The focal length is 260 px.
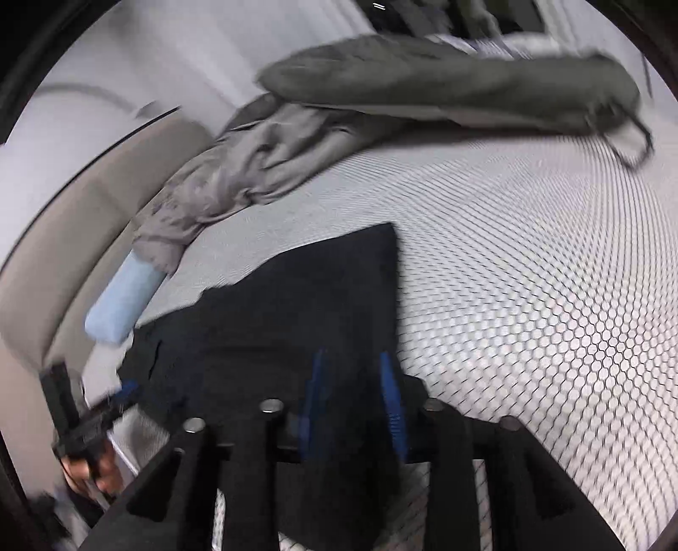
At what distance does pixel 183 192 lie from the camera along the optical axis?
798 millimetres

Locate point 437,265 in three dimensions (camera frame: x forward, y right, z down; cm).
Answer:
(26.7, 9.3, -2.5)

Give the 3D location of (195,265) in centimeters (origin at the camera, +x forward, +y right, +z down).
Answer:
(67.5, -45.6, -7.2)

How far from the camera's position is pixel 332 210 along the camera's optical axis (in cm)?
46.9

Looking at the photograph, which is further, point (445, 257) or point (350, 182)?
point (350, 182)

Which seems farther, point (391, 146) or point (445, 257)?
point (391, 146)

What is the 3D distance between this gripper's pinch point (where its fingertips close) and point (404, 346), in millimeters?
107

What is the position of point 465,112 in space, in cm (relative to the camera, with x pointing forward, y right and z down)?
(35.6, 20.9, -31.9)

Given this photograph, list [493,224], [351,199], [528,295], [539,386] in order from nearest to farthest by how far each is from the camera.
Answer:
[539,386], [528,295], [493,224], [351,199]

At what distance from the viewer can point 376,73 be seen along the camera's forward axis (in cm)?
39.6

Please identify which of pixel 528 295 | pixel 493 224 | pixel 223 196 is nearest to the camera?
pixel 528 295

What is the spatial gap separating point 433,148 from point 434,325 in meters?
0.402

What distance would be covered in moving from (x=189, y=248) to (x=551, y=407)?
1060mm

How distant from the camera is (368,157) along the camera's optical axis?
0.569 m

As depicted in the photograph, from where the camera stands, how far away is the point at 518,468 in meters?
0.047

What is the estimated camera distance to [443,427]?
0.220ft

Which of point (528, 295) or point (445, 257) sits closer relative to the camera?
point (528, 295)

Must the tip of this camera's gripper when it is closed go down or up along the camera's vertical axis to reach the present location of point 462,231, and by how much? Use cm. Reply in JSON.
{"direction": "up", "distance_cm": 10.5}

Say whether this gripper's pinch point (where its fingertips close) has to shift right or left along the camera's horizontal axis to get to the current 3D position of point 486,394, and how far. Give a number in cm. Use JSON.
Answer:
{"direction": "right", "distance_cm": 10.0}

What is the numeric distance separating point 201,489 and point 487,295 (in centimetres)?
24.1

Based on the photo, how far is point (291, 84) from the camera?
21.42 inches

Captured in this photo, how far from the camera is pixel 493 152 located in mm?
353

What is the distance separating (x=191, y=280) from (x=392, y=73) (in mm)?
692

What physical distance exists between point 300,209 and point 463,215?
36.5 centimetres

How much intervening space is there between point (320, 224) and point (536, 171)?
1.230ft

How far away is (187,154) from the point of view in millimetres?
1448

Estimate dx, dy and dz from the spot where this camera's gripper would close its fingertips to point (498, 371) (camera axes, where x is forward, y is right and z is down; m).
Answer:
(0.040, 0.112, 0.026)
